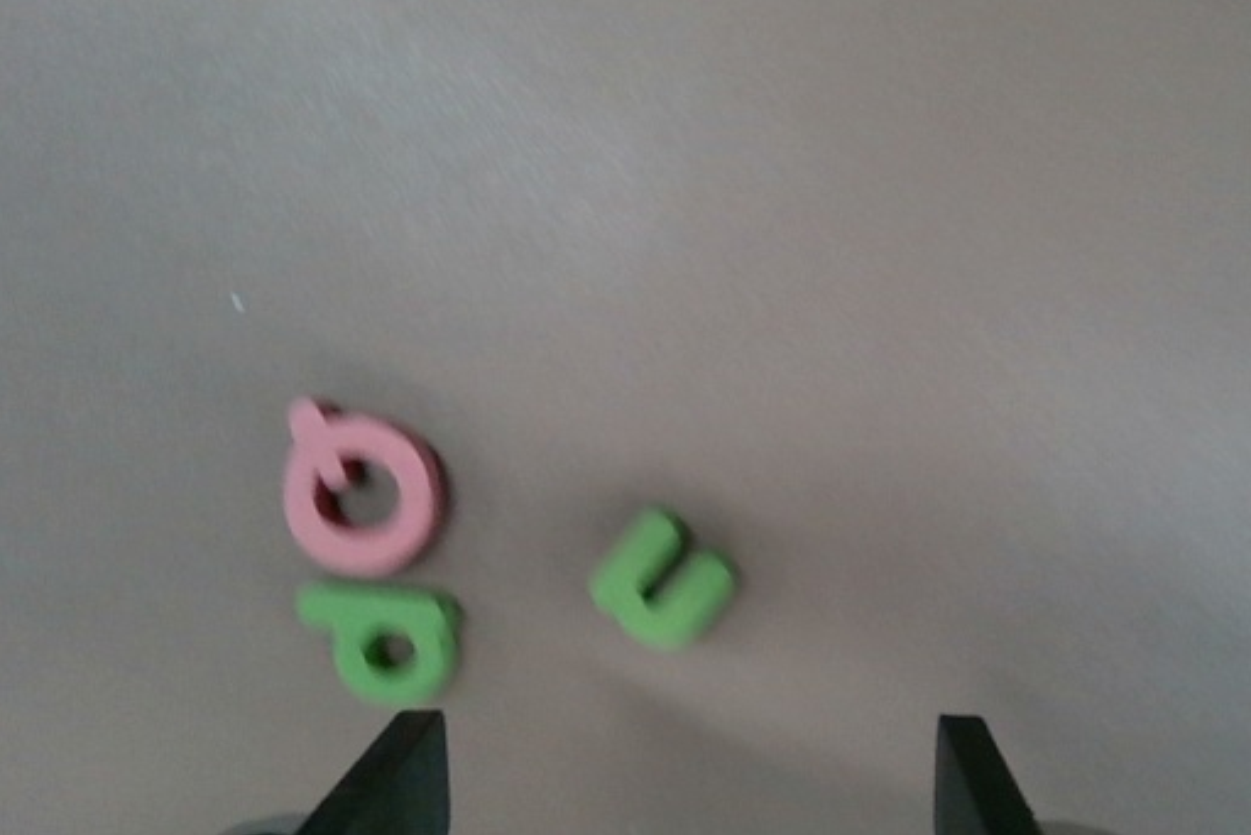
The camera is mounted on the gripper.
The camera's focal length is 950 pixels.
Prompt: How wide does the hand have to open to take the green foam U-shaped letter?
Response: 27 mm.

